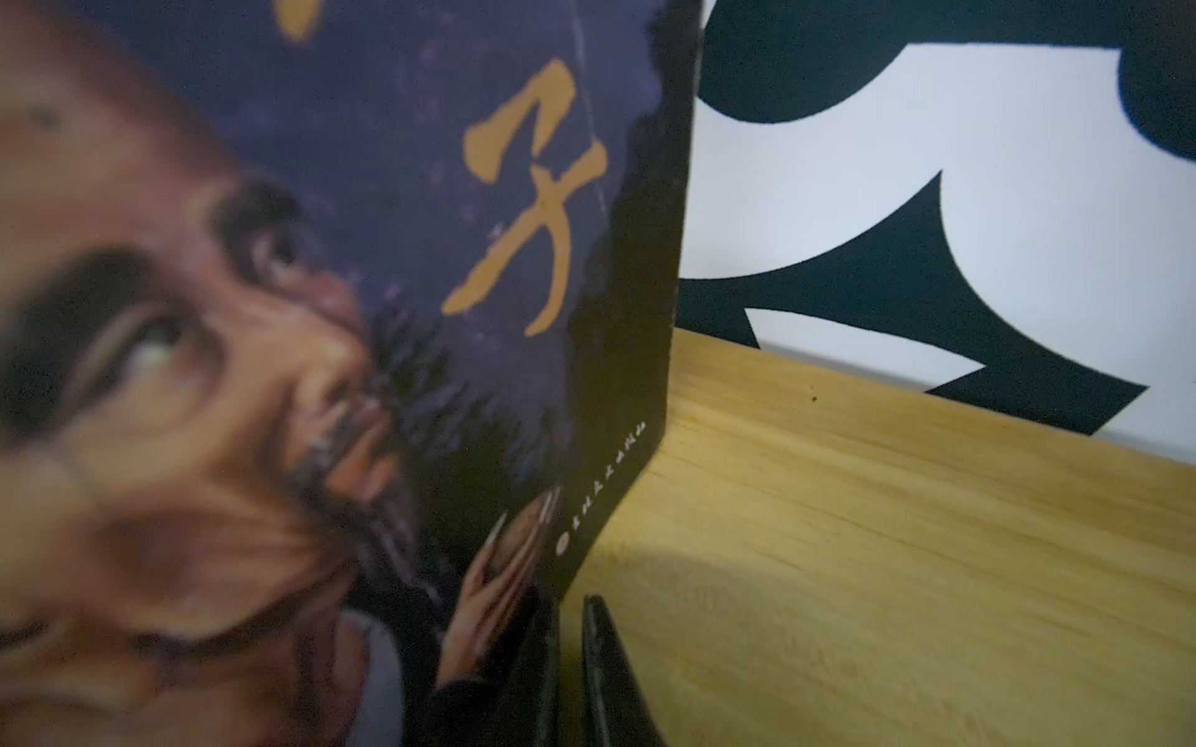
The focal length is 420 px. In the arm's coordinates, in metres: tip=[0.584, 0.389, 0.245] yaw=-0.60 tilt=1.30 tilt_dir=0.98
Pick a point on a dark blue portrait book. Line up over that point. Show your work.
Dark blue portrait book: pixel (324, 258)
Going straight down, the gripper lands at: (569, 633)
Offset right in the picture: about -0.019 m
Offset up in the picture: about 0.003 m
Picture right, in the arm's axes = (cos(yaw), sin(yaw)) = (cos(-0.60), sin(-0.60)) = (0.825, -0.565)
Picture up, in the arm's axes = (-sin(yaw), cos(yaw)) = (0.565, 0.825)
Move = offset right * picture right + offset up * picture up = -0.019 * (0.825, -0.565) + 0.003 * (0.565, 0.825) = (-0.014, 0.013) m
Target = tip + move = (0.584, 0.389) + (-0.014, 0.013) = (0.570, 0.402) m
Distance to move = sqrt((-0.014)^2 + 0.013^2) = 0.019 m
Lined up already (within 0.02 m)? 0.019 < 0.02, so yes
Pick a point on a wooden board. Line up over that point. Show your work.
Wooden board: pixel (873, 549)
Going straight down, the gripper lands at: (569, 633)
Offset right in the picture: about 0.082 m
Offset up in the picture: about 0.016 m
Picture right, in the arm's axes = (cos(yaw), sin(yaw)) = (cos(-0.60), sin(-0.60)) = (0.825, -0.565)
Picture up, in the arm's axes = (-sin(yaw), cos(yaw)) = (0.565, 0.825)
Move = offset right * picture right + offset up * picture up = 0.082 * (0.825, -0.565) + 0.016 * (0.565, 0.825) = (0.077, -0.033) m
Target = tip + move = (0.584, 0.389) + (0.077, -0.033) = (0.661, 0.356) m
Distance to move = sqrt(0.077^2 + (-0.033)^2) = 0.084 m
Lined up already (within 0.02 m)? 0.084 >= 0.02, so no
